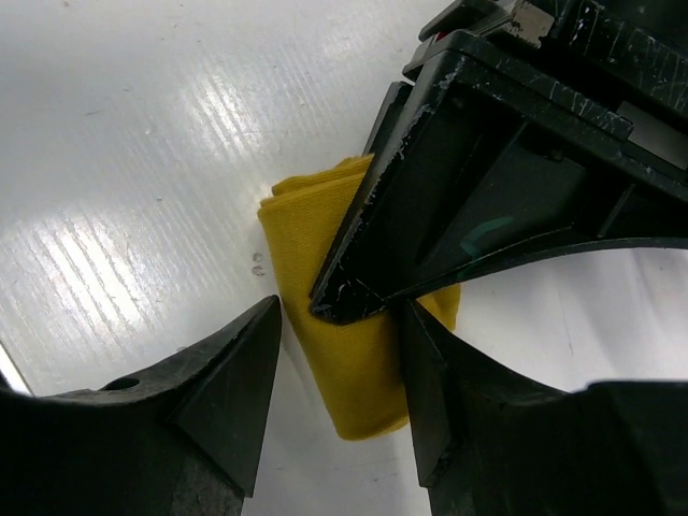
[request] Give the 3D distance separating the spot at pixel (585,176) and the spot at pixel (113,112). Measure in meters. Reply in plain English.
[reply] They're about 0.157 meters apart.
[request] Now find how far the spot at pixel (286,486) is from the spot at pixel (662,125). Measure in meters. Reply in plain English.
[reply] I'd say 0.164 meters.
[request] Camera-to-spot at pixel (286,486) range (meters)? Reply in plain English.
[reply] Maybe 0.155 meters.
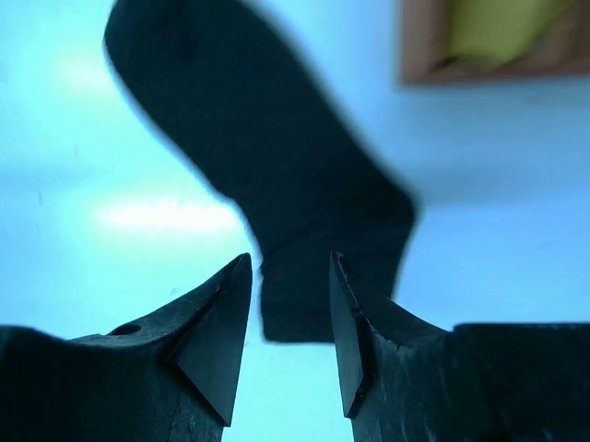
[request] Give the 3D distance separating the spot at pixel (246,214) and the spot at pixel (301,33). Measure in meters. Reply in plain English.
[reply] They're about 0.110 meters apart.
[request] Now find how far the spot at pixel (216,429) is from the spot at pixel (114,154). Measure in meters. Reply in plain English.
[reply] I'd say 0.185 meters.
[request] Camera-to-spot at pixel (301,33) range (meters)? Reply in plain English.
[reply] Maybe 0.198 meters.
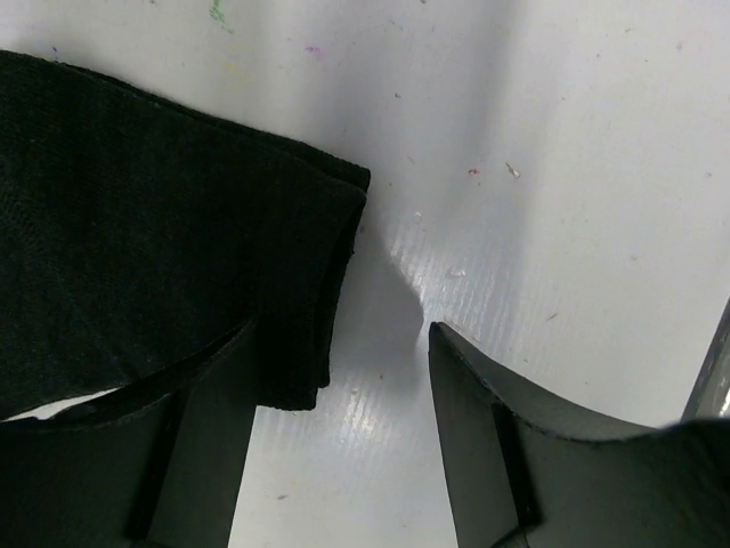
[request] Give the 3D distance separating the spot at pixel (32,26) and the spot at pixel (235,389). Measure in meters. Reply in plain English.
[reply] They're about 0.118 meters apart.
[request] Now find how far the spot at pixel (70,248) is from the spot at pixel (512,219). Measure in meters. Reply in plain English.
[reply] I'd say 0.147 meters.
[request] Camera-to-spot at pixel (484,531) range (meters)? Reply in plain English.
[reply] Maybe 0.083 meters.
